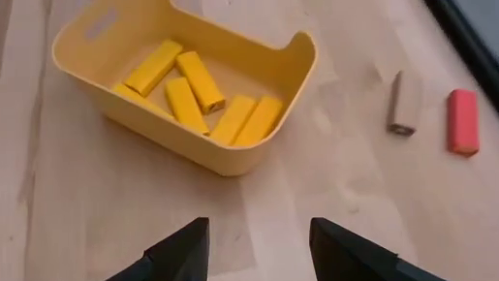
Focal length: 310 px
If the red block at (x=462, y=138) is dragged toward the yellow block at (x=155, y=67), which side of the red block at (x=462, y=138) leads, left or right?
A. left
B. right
A.
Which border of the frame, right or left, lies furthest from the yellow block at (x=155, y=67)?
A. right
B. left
A.
